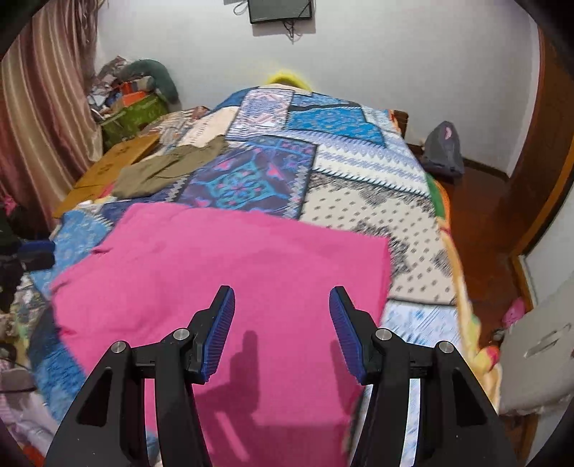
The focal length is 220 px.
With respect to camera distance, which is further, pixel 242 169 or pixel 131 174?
pixel 131 174

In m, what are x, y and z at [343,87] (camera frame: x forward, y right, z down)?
(1.232, 0.435, -1.038)

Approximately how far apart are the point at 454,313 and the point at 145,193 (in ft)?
1.919

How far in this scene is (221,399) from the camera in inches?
4.45

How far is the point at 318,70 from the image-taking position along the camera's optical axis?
1174 millimetres

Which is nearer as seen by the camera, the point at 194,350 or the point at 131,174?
the point at 194,350

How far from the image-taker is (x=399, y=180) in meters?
0.361

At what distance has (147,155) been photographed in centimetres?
74.6

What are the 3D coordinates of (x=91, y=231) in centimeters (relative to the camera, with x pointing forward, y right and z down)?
(31.8, -37.0, -1.3)

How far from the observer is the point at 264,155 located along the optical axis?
0.377 m

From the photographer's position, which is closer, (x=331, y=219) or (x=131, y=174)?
(x=331, y=219)

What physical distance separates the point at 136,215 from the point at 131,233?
0.032 meters

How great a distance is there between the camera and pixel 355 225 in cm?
30.6

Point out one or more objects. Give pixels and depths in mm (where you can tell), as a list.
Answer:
- pink pants (222, 280)
- green box (132, 115): 1160 mm

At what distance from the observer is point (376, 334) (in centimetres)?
7.2

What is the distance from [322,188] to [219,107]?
614 millimetres

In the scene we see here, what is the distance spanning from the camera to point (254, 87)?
0.726 m

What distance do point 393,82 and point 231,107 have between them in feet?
3.959
